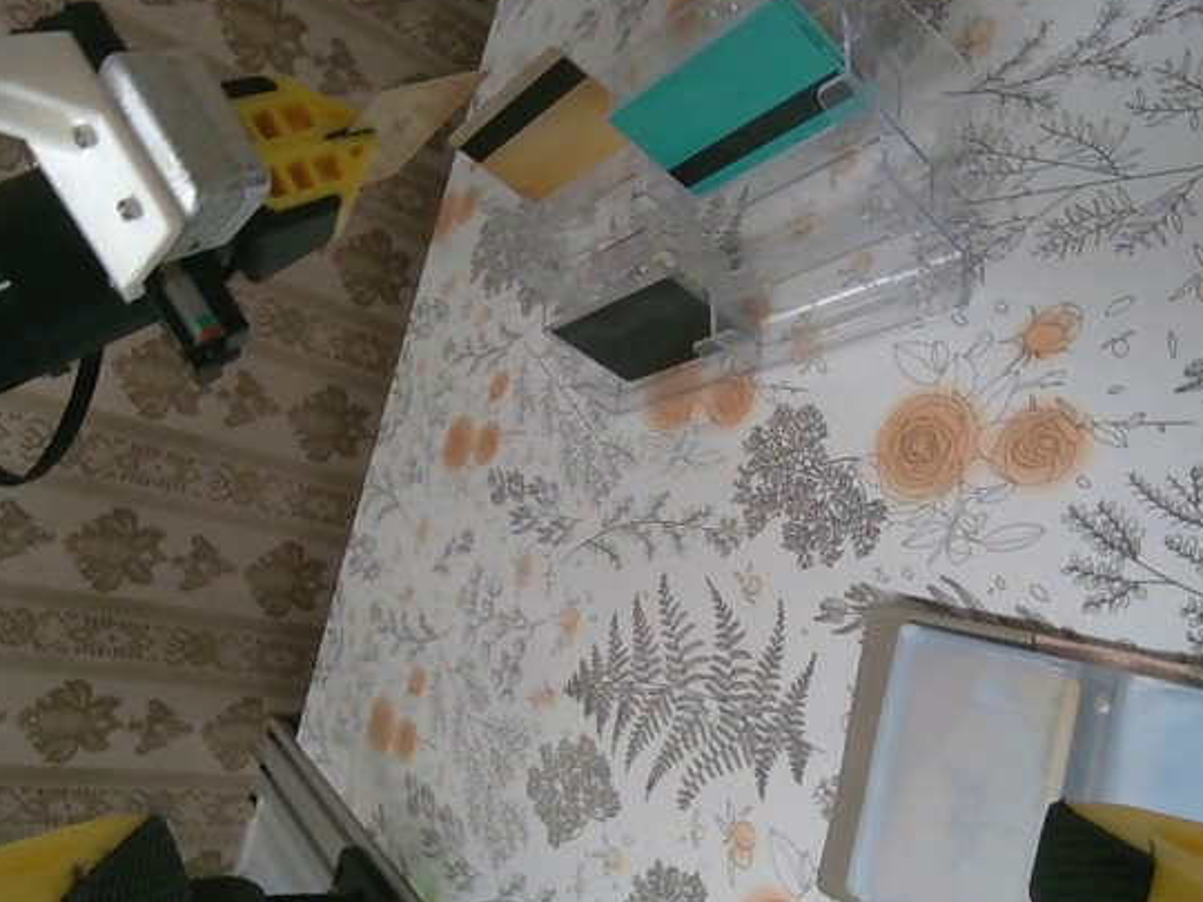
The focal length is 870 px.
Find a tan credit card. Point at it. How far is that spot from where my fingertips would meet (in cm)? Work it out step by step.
Where the fingertips would meet: at (612, 849), depth ~ 9.3 cm
Tan credit card: at (542, 130), depth ~ 38.8 cm
Ahead = object depth - fingertip depth = 38.8 - 9.3 = 29.5 cm
Right of the fingertips ~ -2.8 cm
Down from the fingertips ~ -20.9 cm
Distance = sqrt(ahead**2 + right**2 + down**2) = sqrt(29.5**2 + (-2.8)**2 + (-20.9)**2) = 36.3 cm
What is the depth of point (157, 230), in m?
0.224
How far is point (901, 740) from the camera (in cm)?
28.7
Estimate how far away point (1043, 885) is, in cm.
9.4
